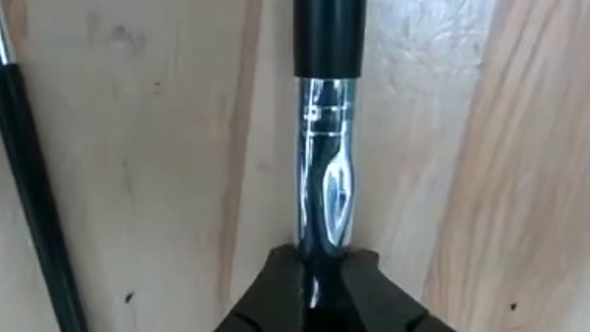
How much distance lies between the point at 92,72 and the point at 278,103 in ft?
0.100

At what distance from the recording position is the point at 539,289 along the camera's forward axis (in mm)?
102

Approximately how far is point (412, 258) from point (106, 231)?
57mm

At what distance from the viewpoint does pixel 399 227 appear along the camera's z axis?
0.094 m

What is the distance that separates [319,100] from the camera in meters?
0.081

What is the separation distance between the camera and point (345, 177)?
3.39 inches

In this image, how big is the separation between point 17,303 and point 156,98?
0.162 ft

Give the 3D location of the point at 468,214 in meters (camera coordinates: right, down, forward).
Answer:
(0.032, 0.009, 0.095)

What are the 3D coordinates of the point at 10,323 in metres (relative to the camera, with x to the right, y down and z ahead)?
(-0.056, 0.031, 0.093)

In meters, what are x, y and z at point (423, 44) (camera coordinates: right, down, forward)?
(0.021, -0.020, 0.083)

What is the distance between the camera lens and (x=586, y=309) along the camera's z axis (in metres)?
0.105

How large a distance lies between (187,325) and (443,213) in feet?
0.176

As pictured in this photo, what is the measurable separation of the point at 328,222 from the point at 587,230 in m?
0.051

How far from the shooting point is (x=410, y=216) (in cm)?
9.4

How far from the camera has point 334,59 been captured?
0.079m

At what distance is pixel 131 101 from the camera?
3.22 inches

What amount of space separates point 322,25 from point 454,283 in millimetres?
56

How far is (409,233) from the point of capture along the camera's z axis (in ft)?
0.312
